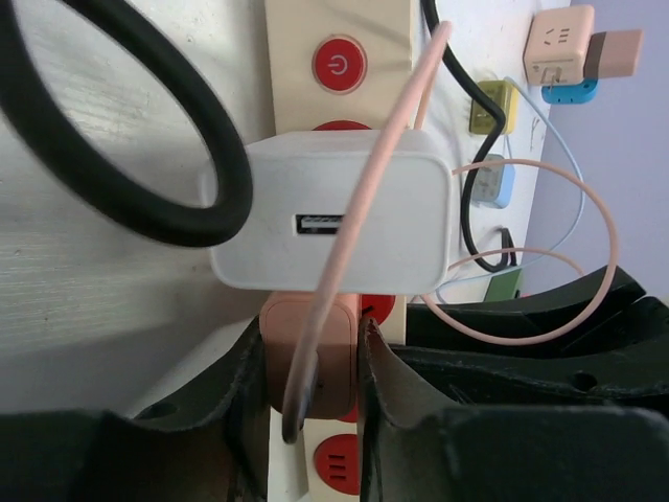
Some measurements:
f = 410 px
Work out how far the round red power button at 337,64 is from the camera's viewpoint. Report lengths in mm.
around 130 mm
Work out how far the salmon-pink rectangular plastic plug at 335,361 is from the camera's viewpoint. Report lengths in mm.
around 118 mm
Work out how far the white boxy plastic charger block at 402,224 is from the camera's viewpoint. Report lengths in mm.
around 92 mm
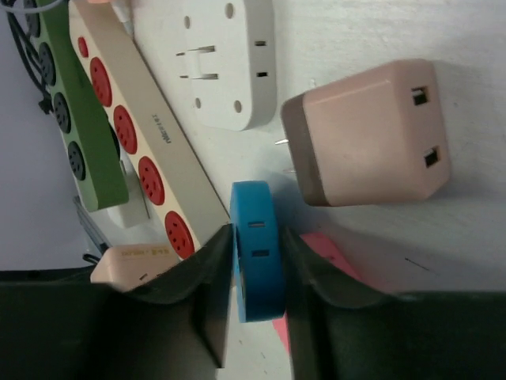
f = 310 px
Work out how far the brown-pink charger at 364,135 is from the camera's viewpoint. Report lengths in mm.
around 90 mm
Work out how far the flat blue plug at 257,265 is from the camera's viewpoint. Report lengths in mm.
around 129 mm
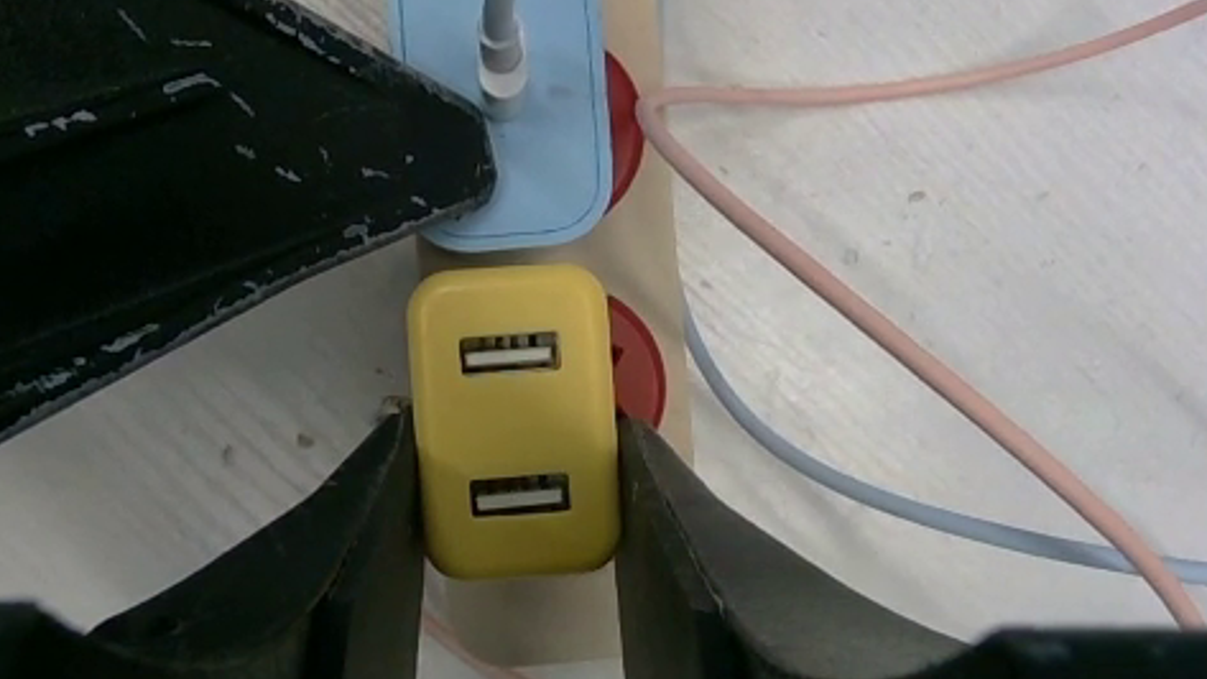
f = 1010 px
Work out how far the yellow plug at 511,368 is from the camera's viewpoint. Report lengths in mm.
around 125 mm
